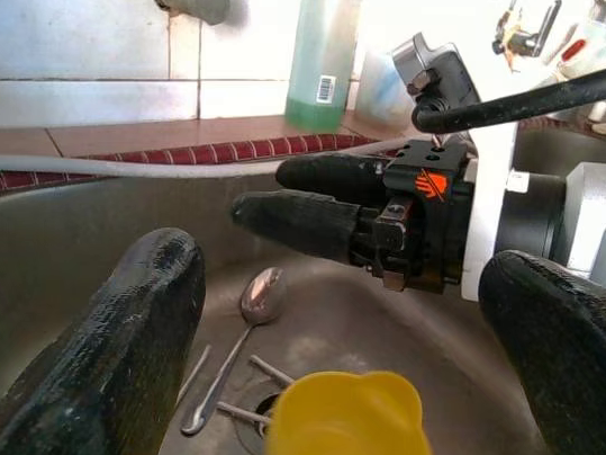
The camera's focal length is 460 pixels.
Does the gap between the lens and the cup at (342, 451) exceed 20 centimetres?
yes

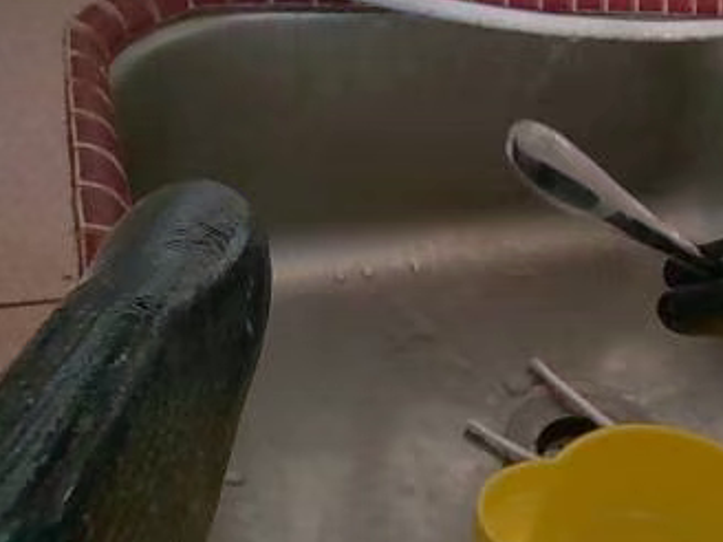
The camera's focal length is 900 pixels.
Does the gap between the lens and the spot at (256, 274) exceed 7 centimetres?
yes

